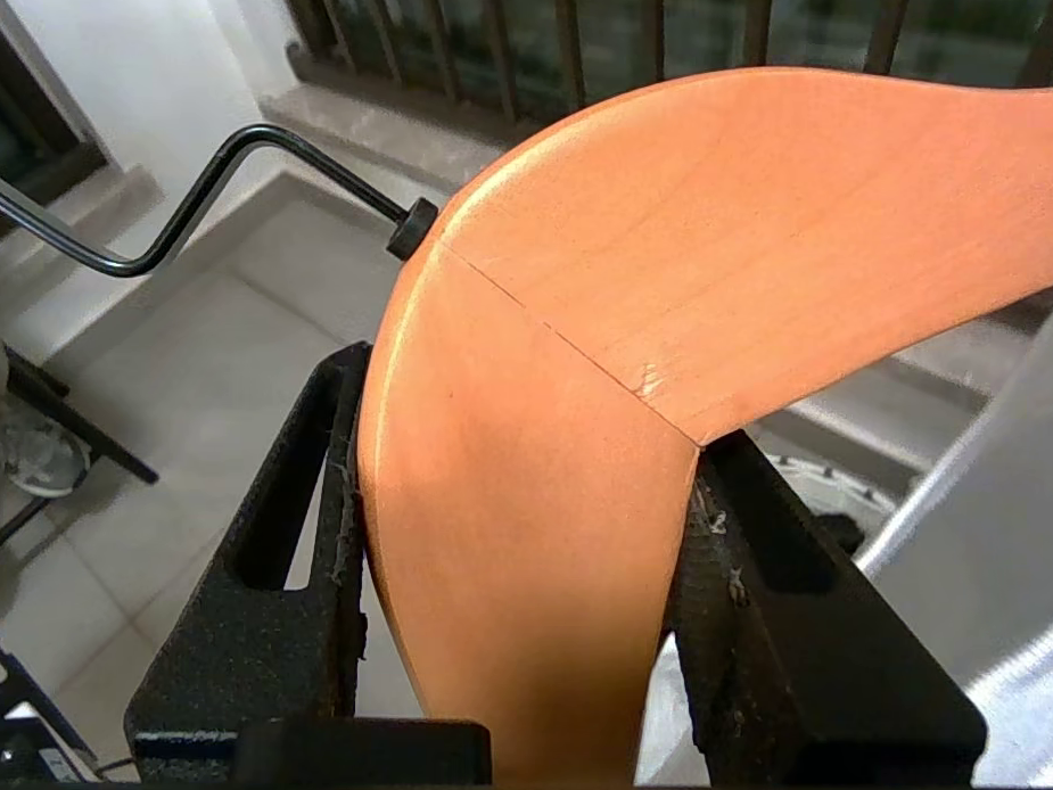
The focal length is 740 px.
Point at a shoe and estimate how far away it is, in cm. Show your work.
Position in the image: (41, 455)
Edges: (13, 484), (55, 423)
Size in the image = sqrt((55 - 13)^2 + (484 - 423)^2) = 74 px
Real size: about 11.4 cm
Distance = focal length * real size / size in the image = 740 * 11.4 / 74 = 114.0 cm
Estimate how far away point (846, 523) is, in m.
0.67
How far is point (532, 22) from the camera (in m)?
1.00
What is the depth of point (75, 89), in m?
1.34
